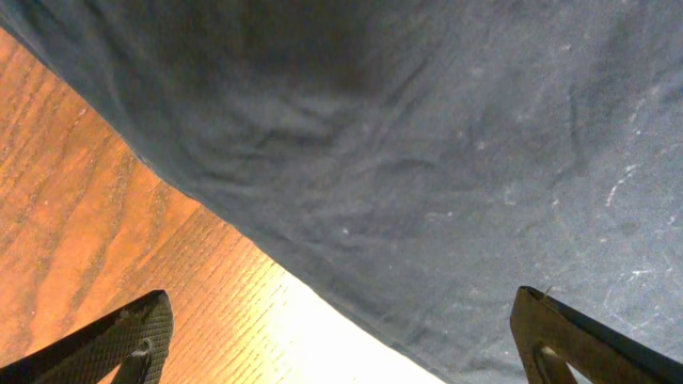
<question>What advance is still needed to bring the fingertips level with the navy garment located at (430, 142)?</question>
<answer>0.103 m</answer>
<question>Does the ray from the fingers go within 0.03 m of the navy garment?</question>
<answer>no</answer>
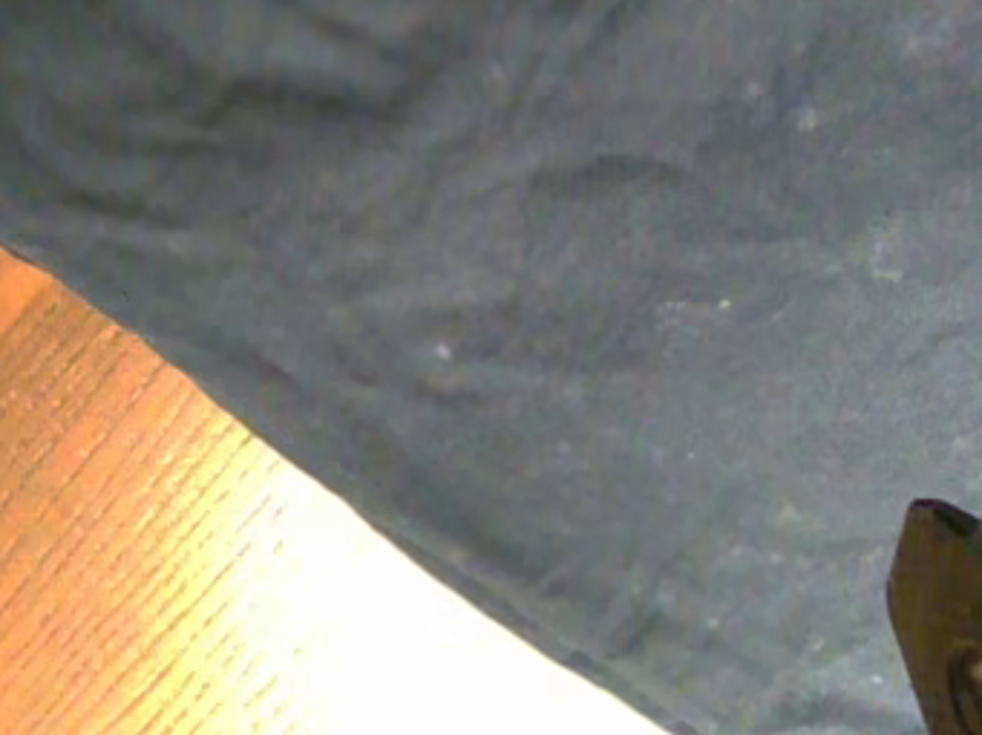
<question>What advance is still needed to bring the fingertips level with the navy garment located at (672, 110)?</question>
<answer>0.103 m</answer>
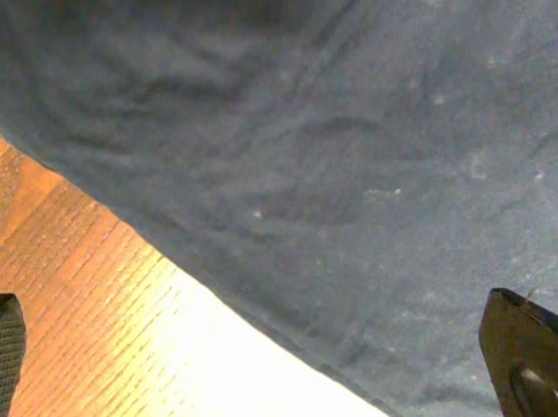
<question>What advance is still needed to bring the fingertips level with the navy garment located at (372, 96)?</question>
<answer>0.103 m</answer>
